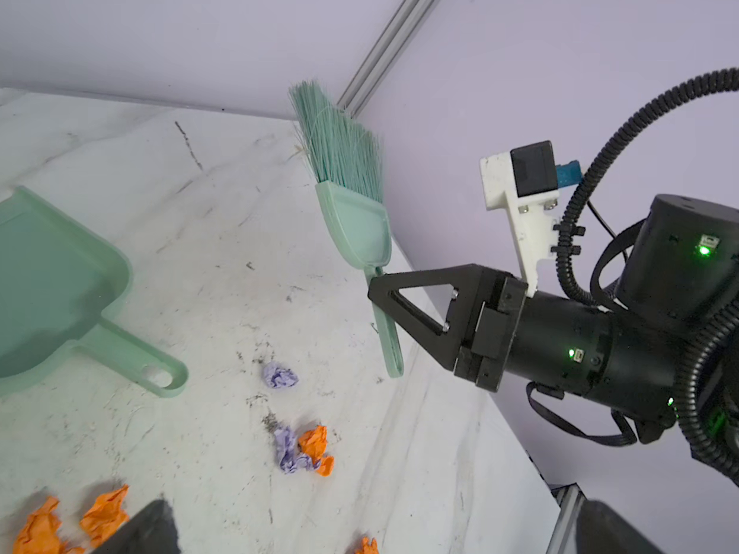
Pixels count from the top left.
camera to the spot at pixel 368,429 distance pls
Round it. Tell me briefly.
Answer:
It's about 0.45 m away.
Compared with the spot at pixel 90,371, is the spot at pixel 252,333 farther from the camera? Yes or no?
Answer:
yes
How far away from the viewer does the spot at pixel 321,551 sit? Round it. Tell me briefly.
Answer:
0.35 m, roughly.
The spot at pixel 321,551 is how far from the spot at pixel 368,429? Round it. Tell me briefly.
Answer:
Looks like 0.13 m.
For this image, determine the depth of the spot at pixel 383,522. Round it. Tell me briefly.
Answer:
Roughly 0.40 m.
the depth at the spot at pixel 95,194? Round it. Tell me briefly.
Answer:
Looks like 0.40 m.
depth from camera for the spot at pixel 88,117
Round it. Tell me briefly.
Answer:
0.43 m.
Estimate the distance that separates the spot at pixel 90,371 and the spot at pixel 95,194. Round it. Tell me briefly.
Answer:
~0.17 m
